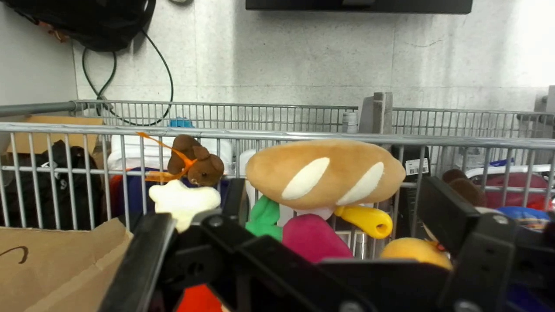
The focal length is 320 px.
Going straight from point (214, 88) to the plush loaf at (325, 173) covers 32.7 inches.
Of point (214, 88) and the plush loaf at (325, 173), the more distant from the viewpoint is point (214, 88).
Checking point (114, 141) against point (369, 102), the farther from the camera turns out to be point (369, 102).
